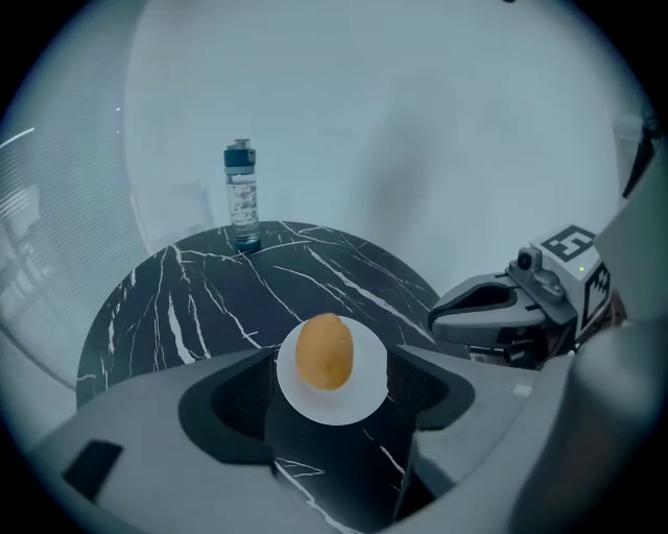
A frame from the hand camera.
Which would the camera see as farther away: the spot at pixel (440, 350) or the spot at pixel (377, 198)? The spot at pixel (377, 198).
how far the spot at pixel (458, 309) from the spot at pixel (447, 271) Around 61.9 centimeters.
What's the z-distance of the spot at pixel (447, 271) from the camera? Around 60.5 centimeters.
